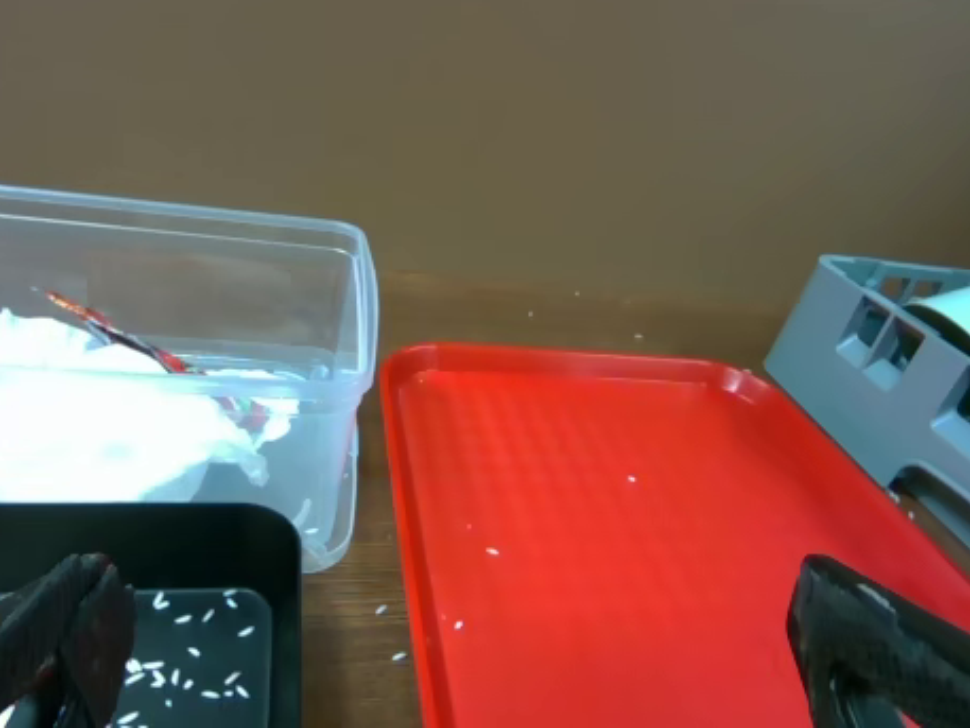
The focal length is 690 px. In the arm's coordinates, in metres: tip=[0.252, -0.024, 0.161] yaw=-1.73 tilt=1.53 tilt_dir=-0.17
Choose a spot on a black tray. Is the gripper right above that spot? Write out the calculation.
Black tray: at (35, 548)
Going straight down, the gripper lands: below the image
Error right in the image ≈ -0.146 m
Error up in the image ≈ 0.131 m
Image right, in the arm's axes = (cos(yaw), sin(yaw)) = (cos(-1.73), sin(-1.73)) = (-0.159, -0.987)
Image up, in the arm's axes = (-sin(yaw), cos(yaw)) = (0.987, -0.159)
Move = error right * image right + error up * image up = -0.146 * (-0.159, -0.987) + 0.131 * (0.987, -0.159) = (0.153, 0.123) m
New position = tip + move = (0.252, -0.024) + (0.153, 0.123) = (0.405, 0.099) m
Length of the move = sqrt(0.153^2 + 0.123^2) = 0.196 m
Lined up (within 0.02 m)? 0.196 >= 0.02, so no
